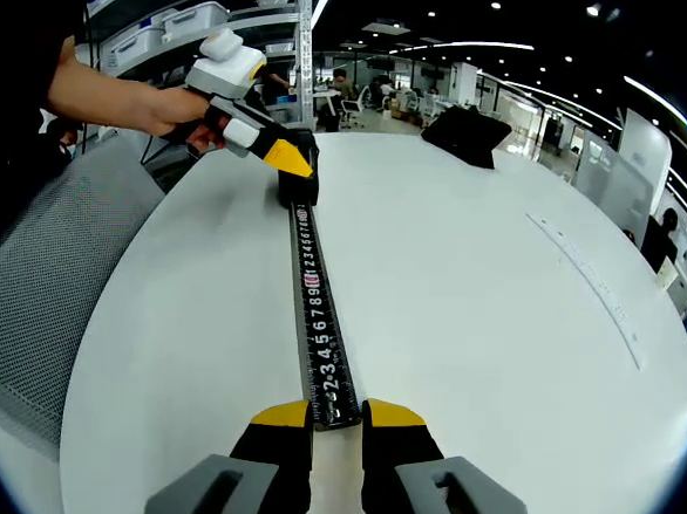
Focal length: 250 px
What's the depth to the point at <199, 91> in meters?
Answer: 0.183
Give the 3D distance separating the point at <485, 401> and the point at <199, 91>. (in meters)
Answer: 0.353
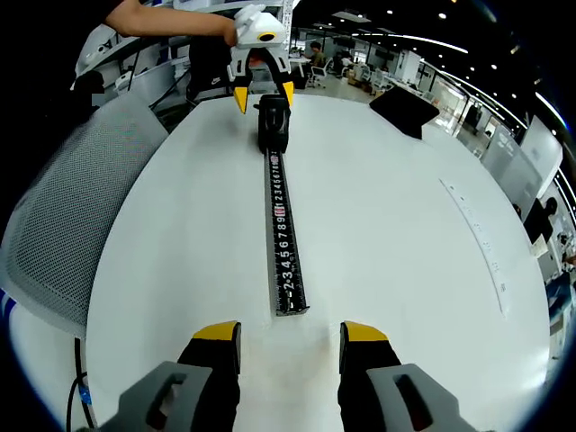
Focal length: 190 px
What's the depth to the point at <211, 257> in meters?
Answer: 0.172
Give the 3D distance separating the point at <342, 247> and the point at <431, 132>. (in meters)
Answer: 0.685
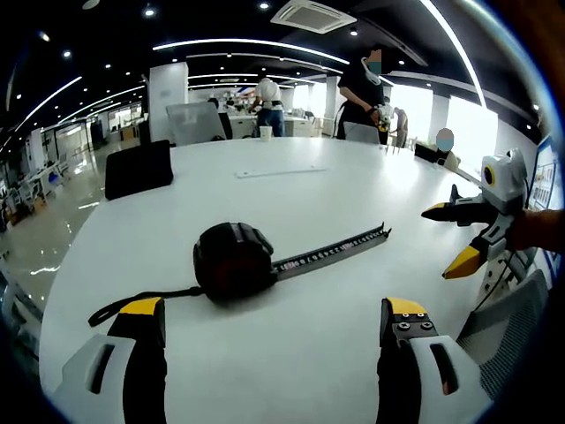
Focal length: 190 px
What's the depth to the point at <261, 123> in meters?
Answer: 2.490
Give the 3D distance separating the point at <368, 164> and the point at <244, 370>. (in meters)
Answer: 0.849
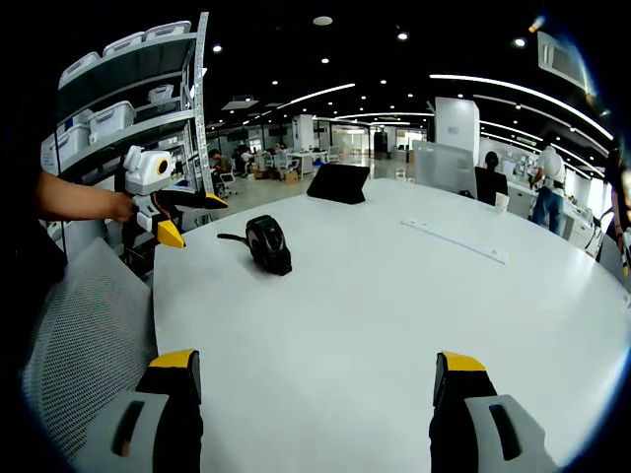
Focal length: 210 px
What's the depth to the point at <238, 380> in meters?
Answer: 0.173
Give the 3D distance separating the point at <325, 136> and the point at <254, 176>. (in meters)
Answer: 2.244
